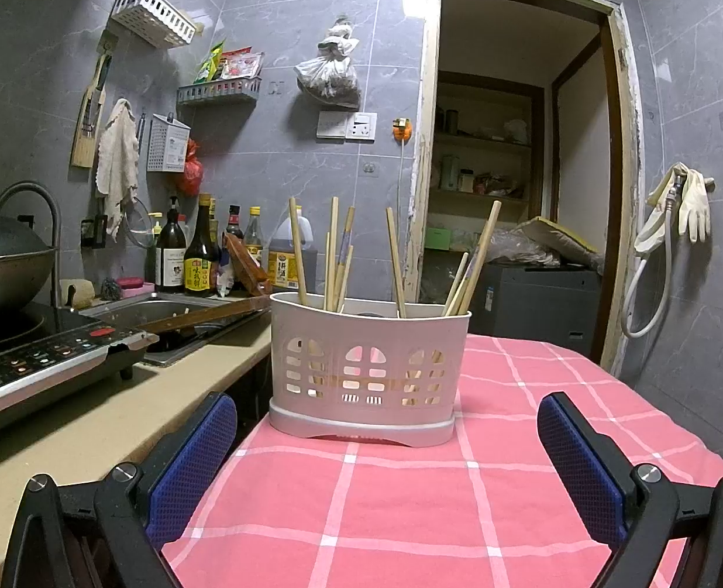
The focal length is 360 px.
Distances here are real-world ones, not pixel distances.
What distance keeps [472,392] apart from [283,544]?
30.7 cm

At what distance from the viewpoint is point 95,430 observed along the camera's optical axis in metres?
0.245

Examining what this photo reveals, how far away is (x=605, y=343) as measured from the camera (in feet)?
3.285

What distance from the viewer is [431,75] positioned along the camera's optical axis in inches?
36.24

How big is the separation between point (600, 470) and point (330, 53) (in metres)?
1.091

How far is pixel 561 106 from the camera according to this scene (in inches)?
68.34

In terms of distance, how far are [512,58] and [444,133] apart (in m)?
0.706

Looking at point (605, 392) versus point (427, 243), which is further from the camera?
point (427, 243)

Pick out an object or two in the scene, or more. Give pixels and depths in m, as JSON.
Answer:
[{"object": "pink checked tablecloth", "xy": [411, 513], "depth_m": 0.217}, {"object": "chopsticks", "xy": [331, 255], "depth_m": 0.368}, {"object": "white caddy", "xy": [367, 367], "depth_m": 0.304}]

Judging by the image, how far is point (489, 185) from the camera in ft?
7.076

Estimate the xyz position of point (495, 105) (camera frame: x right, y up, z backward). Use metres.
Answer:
(0.888, 1.280, -2.061)

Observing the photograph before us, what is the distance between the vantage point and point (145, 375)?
0.379 meters

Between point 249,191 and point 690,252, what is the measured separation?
53.00 inches

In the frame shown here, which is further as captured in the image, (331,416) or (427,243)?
(427,243)

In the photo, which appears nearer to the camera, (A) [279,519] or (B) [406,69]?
(A) [279,519]

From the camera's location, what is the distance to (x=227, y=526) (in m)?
0.188

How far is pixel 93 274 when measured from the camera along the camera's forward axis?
0.699 meters

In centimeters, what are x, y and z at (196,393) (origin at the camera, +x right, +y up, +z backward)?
(-18.7, -11.1, -36.5)
